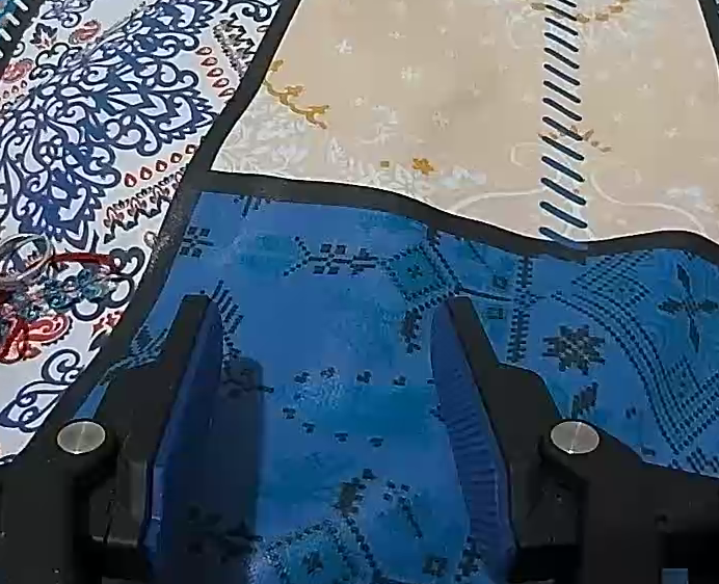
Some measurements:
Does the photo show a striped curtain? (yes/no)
No
